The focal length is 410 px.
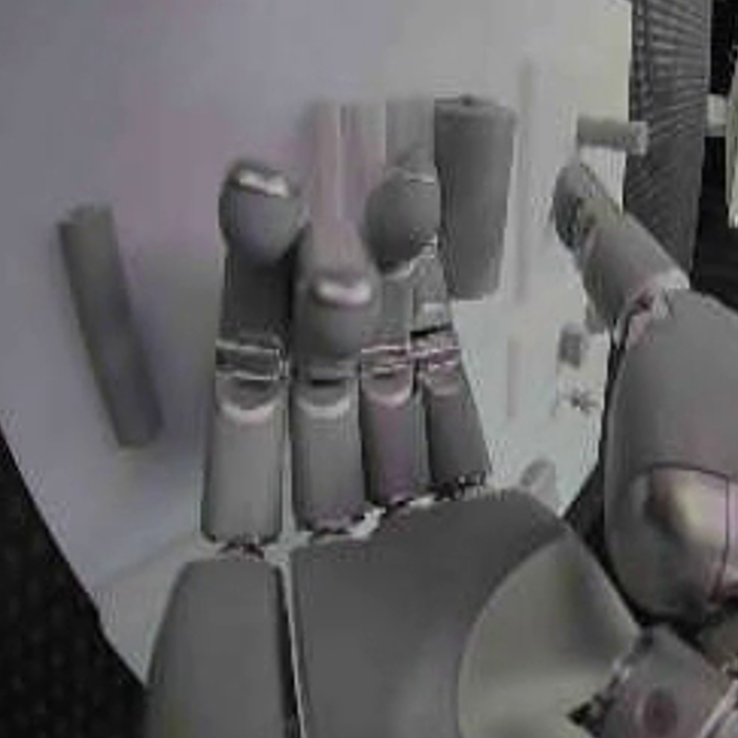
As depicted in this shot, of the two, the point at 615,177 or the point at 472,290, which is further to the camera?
the point at 615,177

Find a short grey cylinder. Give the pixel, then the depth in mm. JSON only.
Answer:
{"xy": [475, 189], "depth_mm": 134}

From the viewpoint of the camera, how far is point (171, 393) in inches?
4.98

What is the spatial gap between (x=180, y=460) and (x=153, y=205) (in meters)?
0.065

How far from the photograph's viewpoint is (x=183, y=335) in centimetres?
12.3

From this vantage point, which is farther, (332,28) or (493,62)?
(493,62)

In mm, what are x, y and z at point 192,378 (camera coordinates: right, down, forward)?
(-56, 4, 129)

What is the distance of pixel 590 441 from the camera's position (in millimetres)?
371

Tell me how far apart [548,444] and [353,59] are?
0.877ft

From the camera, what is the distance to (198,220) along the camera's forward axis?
11.5 cm

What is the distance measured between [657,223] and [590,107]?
231 millimetres

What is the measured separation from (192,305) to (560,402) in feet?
0.877

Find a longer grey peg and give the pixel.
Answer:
(110, 326)

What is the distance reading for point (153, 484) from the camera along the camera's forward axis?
131mm

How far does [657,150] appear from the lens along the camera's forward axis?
1.025ft

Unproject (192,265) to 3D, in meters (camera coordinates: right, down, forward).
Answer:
(-0.054, -0.022, 0.119)

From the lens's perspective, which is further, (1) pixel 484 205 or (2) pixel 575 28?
(2) pixel 575 28

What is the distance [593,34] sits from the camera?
7.55 inches

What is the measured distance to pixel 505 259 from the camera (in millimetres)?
201
